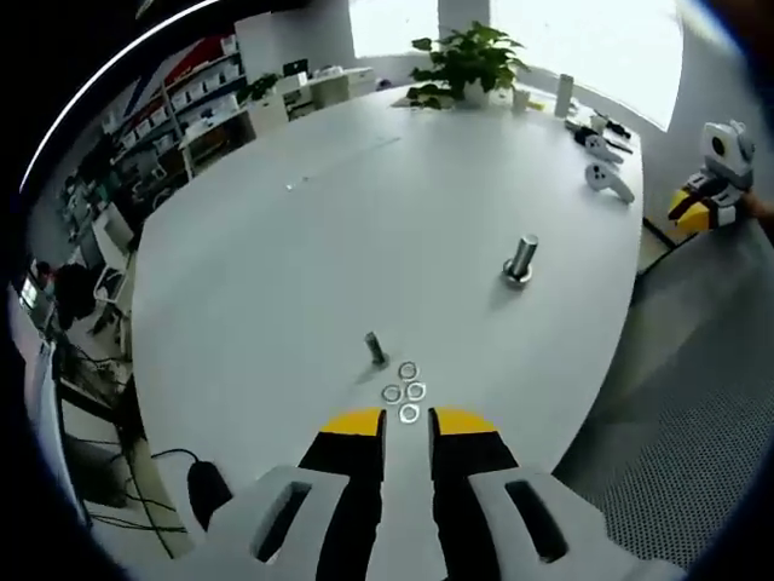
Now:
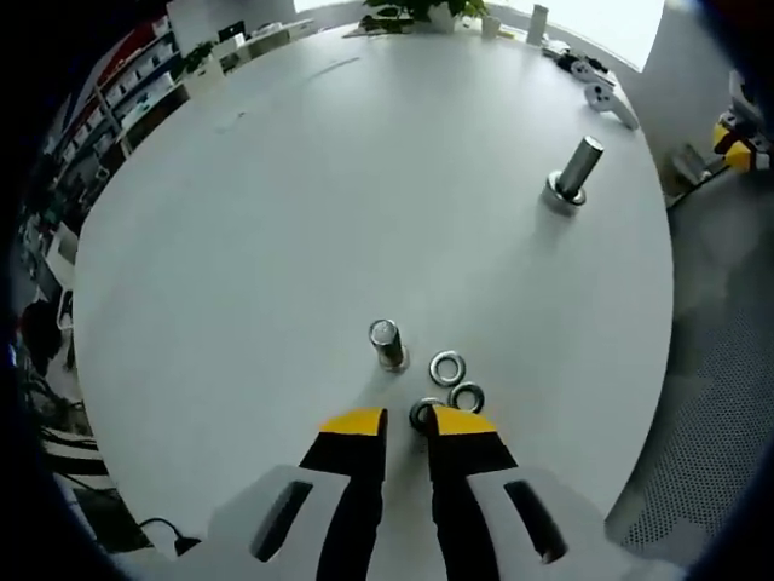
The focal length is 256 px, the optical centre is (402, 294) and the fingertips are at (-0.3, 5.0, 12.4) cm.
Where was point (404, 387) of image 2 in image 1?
[382, 378]
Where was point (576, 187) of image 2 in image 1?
[523, 270]
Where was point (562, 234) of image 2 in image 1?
[509, 304]
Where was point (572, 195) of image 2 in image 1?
[521, 276]
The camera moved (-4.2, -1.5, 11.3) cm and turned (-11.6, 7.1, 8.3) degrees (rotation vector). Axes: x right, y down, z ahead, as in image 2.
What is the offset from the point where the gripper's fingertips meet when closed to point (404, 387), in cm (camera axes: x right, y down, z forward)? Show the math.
In image 1: (382, 378)
Lens distortion: small
With the camera's turn undone = (382, 378) rotated by (11.6, -7.1, -8.3) degrees = (360, 329)
Disparity in y = 329 − 387 = -58 px
Pixels from centre = 329 − 294 = 35 px
Depth = (focal length × move down − pixels from centre × move ahead) ÷ disparity = (256 × (-1.5) − 35 × 11.3) ÷ (-58) = (-384 − 395.5) ÷ (-58) = -779.5 ÷ (-58) = 13.4 cm
Right of the camera ≈ 0.1 cm
Down from the camera ≈ 5.1 cm
Offset = (right, down, depth) − fingertips = (0.1, 5.1, 13.4) − (-0.3, 5.0, 12.4) = (0.4, 0.1, 1.0) cm
Would the fingertips close on that exact spot? maybe
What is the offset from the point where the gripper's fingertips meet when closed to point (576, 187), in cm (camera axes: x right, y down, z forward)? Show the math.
In image 1: (523, 270)
Lens distortion: too large to triangulate
Depth by eye ≈ 14.9 cm
Right of the camera ≈ 13.2 cm
Down from the camera ≈ -8.2 cm
Offset = (right, down, depth) − fingertips = (13.2, -8.2, 14.9) − (-0.3, 5.0, 12.4) = (13.5, -13.2, 2.5) cm
Would the fingertips close on that exact spot? no
